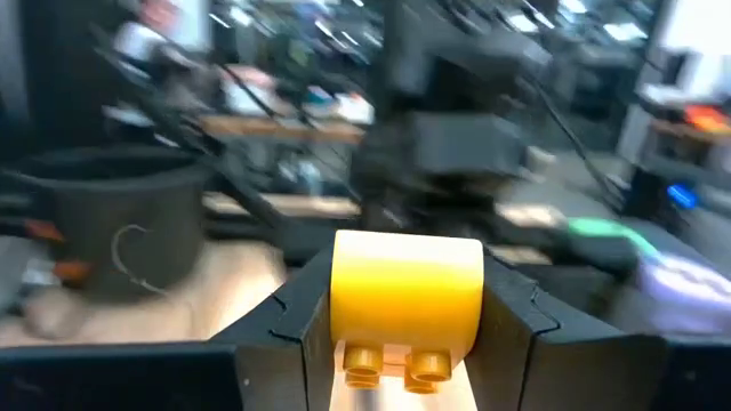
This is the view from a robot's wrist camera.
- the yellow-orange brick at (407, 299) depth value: 3.1 in
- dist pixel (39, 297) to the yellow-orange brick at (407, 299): 17.8 in
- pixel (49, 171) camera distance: 14.7 in
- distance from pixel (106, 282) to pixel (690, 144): 151.4 in
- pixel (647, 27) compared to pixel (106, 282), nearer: pixel (106, 282)
